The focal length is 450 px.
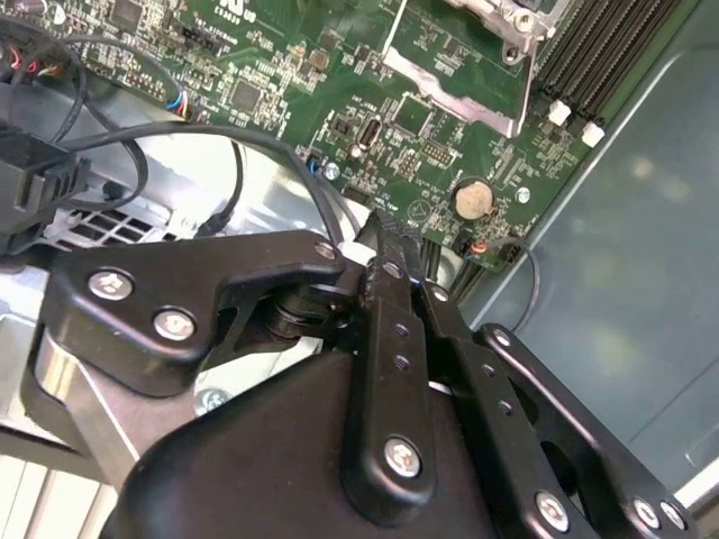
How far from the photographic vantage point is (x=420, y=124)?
8.51 inches

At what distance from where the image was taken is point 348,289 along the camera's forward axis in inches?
4.49

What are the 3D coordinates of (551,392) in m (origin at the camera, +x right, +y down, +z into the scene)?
(0.046, 0.030, 0.106)

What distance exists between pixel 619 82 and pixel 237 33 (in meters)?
0.179

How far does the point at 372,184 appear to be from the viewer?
22.8 cm

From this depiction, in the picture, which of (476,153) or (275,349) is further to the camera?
(476,153)

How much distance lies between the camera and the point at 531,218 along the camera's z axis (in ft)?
0.790

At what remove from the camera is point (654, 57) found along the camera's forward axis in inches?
8.15

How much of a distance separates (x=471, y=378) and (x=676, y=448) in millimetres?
89

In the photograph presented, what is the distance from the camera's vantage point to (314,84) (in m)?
0.206

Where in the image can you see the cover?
(461, 101)

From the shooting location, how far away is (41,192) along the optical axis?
14.8 centimetres

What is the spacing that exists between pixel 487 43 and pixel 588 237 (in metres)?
0.101

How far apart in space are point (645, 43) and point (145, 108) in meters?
0.240

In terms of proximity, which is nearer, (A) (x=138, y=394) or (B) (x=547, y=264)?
(A) (x=138, y=394)

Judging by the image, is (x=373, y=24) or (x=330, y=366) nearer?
(x=330, y=366)

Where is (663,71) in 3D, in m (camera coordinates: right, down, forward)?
(0.141, -0.091, 0.203)

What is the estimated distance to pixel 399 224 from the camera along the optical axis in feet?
0.539
